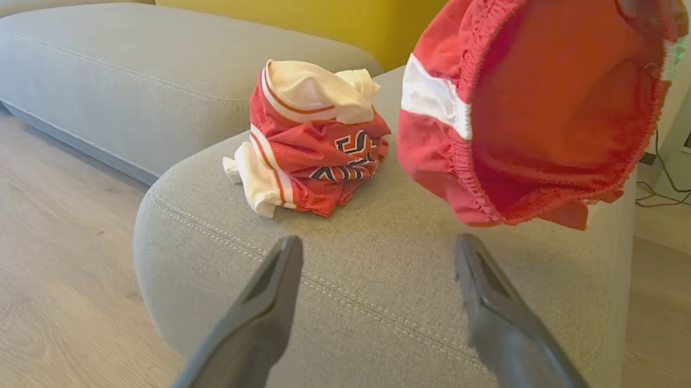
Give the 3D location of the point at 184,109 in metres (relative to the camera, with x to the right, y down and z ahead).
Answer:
(-0.302, -0.160, 0.772)

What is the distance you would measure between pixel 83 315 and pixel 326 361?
22.73 inches

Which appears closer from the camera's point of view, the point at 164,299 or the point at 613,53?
the point at 613,53

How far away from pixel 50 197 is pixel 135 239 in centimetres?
71.6

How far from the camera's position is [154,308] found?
0.528 m

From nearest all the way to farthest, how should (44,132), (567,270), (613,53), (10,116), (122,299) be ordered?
1. (613,53)
2. (567,270)
3. (122,299)
4. (44,132)
5. (10,116)

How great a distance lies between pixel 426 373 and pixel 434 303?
0.056 metres

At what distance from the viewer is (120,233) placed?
91.8 cm

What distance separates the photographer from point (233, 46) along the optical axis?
967mm

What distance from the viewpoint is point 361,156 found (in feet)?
1.328

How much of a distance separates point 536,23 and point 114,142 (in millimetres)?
1009

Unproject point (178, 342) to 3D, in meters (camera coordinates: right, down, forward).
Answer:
(-0.216, 0.194, 0.526)

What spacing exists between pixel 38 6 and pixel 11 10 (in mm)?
80

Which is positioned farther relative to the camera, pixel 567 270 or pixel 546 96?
pixel 567 270

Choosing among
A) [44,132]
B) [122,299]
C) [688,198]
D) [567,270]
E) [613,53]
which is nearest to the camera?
[613,53]

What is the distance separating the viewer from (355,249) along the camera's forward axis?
375 millimetres

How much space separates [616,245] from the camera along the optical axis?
0.401 metres

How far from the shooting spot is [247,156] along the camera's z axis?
42.8 centimetres

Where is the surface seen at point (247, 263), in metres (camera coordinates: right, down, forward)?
(-0.097, 0.070, 0.401)

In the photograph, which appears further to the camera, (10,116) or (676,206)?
(10,116)

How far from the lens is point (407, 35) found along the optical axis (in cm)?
106.4

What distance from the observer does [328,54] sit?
3.267 ft

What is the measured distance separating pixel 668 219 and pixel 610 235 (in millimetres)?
866
